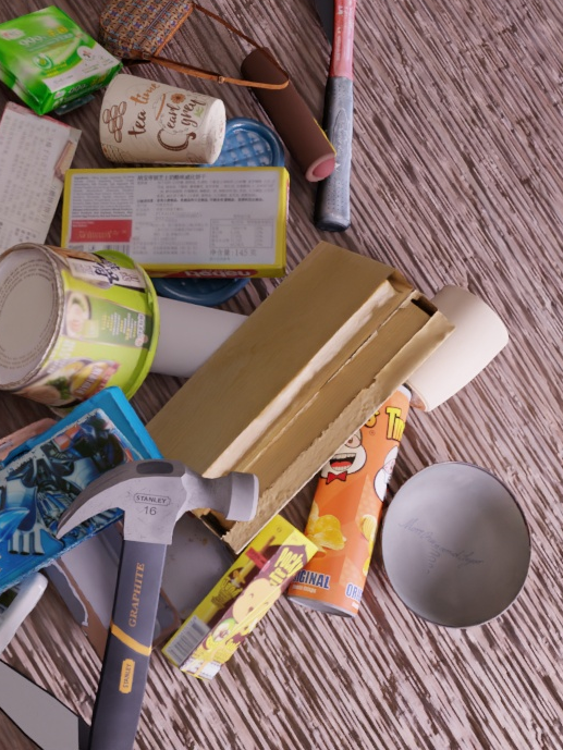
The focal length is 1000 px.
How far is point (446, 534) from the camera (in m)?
0.89
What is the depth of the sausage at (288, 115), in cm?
97.9
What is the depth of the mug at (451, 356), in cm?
95.8
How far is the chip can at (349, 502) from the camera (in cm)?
90.5
